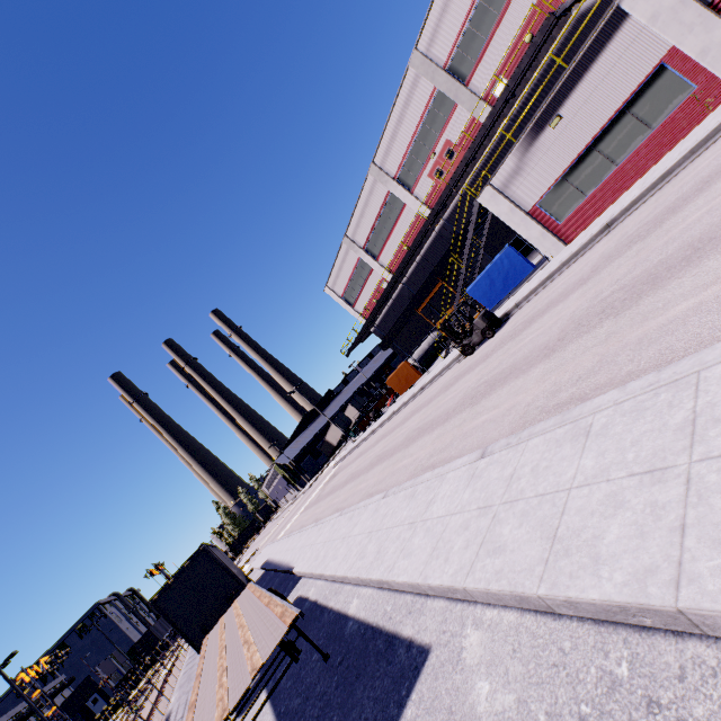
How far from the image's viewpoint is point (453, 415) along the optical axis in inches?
496

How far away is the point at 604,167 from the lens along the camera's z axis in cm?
1519

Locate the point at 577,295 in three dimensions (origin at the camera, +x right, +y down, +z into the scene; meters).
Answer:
(6.37, -1.90, 10.59)

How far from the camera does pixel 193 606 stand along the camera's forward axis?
1439 centimetres

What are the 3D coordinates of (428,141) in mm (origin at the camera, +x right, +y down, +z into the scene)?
(5013, -16117, 26516)

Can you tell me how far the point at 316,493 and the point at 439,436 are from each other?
30.3m

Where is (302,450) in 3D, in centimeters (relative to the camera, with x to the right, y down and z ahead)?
(-1220, 1883, 7581)

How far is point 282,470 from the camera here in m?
72.3

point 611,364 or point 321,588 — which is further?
point 321,588

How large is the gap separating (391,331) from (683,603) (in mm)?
37350

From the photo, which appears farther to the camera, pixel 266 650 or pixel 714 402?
pixel 266 650

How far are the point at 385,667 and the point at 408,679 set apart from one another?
769 millimetres

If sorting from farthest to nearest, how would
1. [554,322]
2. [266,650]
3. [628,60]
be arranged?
[628,60] → [554,322] → [266,650]

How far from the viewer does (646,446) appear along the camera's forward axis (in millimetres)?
3566

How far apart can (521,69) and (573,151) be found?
679cm

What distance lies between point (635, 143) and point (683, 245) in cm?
1058

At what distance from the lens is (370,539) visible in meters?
9.07

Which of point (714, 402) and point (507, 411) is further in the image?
point (507, 411)

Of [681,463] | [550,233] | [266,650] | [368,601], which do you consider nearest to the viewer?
[681,463]

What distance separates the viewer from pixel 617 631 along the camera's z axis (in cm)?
301

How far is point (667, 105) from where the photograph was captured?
1309cm

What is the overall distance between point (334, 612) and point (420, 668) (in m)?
4.90

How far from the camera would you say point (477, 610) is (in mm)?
4637
